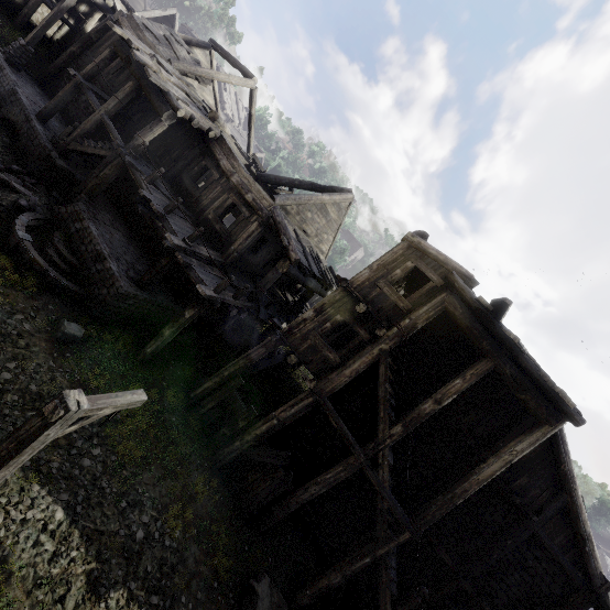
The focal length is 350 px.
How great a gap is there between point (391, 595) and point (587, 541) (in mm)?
6237

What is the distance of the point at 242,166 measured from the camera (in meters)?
14.7

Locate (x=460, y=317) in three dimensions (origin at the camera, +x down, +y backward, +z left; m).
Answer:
(0.39, -10.63, -4.65)

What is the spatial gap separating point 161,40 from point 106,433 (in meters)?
19.1

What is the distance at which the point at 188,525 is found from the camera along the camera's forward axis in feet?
30.7

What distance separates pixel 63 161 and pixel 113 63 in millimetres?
6887

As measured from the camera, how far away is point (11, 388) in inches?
322

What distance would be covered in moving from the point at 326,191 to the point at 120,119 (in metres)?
10.4

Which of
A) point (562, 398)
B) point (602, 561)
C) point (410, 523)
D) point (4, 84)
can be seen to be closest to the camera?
point (562, 398)

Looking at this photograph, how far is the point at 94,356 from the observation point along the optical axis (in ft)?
34.2

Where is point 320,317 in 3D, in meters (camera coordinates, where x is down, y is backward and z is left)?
(0.44, -11.78, -0.53)

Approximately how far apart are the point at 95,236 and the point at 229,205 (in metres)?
5.10

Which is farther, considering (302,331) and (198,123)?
(198,123)

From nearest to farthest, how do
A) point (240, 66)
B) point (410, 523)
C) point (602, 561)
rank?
point (410, 523)
point (240, 66)
point (602, 561)

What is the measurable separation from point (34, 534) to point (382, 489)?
8486mm

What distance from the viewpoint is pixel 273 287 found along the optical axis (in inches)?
740

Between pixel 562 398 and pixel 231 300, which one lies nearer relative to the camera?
pixel 562 398

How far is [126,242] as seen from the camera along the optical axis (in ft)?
46.5

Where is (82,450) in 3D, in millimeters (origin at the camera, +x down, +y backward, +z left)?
(3626, -8507, 5535)

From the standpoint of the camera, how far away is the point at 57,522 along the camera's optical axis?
7181mm

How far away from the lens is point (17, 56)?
16.8m

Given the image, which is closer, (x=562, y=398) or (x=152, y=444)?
(x=562, y=398)

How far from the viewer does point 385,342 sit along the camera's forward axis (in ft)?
36.1
